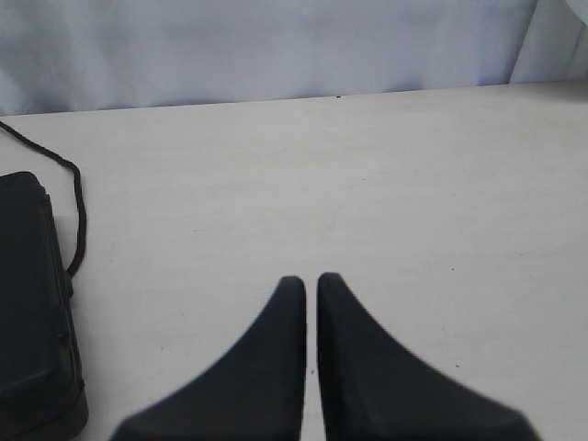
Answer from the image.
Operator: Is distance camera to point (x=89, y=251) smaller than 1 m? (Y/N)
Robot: Y
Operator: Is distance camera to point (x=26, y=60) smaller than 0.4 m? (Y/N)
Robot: N
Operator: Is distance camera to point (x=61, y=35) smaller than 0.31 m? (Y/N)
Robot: N
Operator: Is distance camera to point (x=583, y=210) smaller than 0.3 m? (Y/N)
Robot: N
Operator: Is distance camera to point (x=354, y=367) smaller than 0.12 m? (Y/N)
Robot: Y
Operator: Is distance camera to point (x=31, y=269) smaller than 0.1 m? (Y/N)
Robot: N
